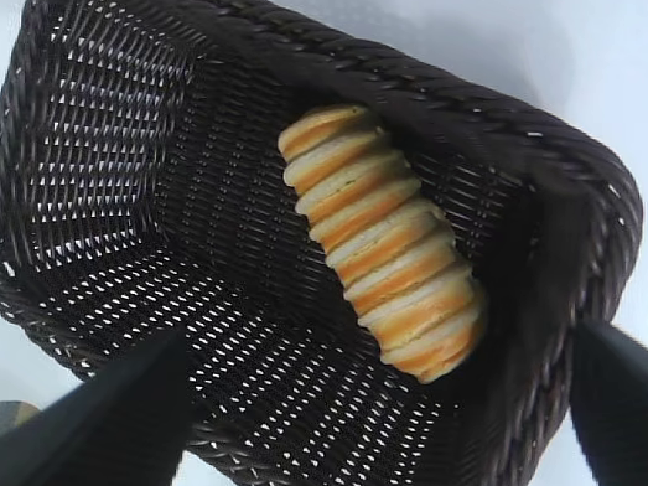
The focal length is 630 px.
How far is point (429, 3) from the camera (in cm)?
35.1
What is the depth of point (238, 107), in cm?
37.9
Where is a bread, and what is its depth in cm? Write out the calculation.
Position in the image: (382, 239)
Edges: (332, 269), (440, 210)
Size in the image = √((440 - 332)² + (269 - 210)²) = 123 px
True size ≈ 6.0 cm
Depth = focal length × true size / size in the image = 630 × 6.0 / 123 = 30.7 cm
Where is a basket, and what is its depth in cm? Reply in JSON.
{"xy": [594, 198], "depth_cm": 21.5}
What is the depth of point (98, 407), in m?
0.089
